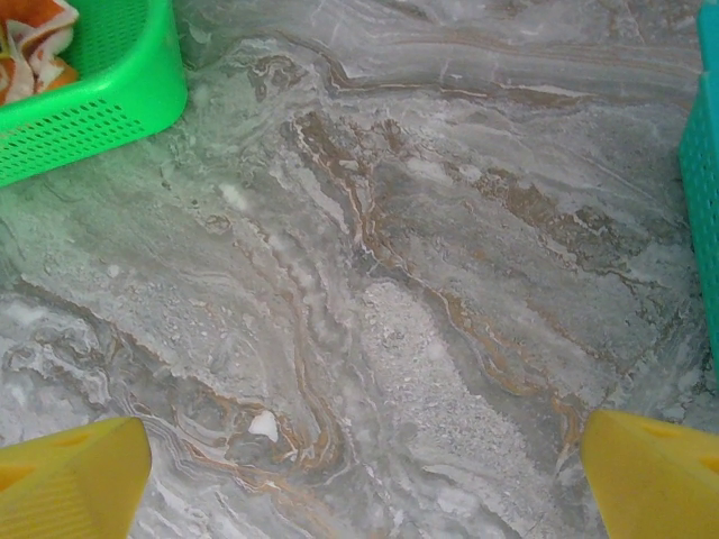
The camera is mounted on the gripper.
sensor-to-bare marble table at (393, 282) distance: 0.31 m
point (437, 117) range from camera: 0.35 m
more distant: point (689, 204) or point (438, 117): Point (438, 117)
point (70, 364) camera depth: 0.33 m
point (54, 472)/point (647, 49) closer to camera: Point (54, 472)
straight-line distance point (437, 117) to the bare marble table at (393, 282): 0.14 m
sensor-to-point (404, 133) distance: 0.35 m
